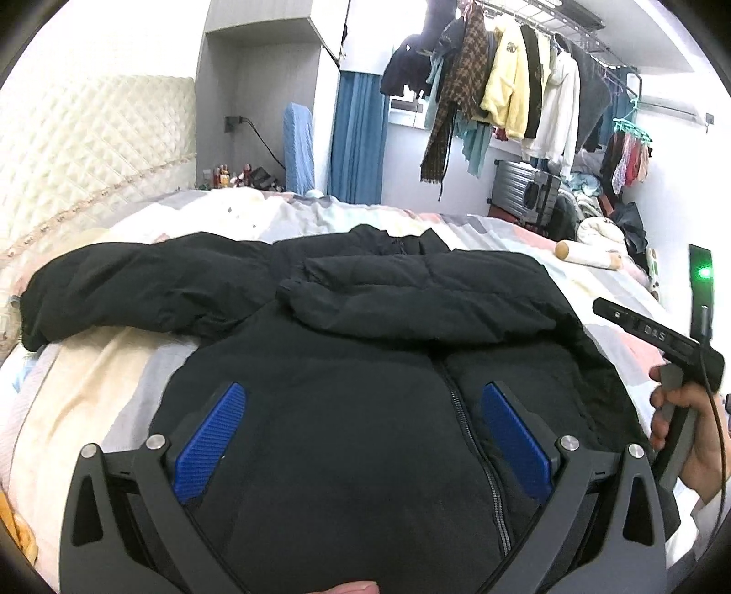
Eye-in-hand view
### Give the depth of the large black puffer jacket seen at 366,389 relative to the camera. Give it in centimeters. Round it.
roughly 25 cm

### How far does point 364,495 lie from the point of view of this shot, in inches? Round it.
roughly 6 in

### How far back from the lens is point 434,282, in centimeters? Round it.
roughly 35 cm

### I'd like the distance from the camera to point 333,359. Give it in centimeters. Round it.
roughly 28 cm

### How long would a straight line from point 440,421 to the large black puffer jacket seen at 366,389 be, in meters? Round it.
roughly 0.07 m

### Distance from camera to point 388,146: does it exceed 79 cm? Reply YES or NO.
YES

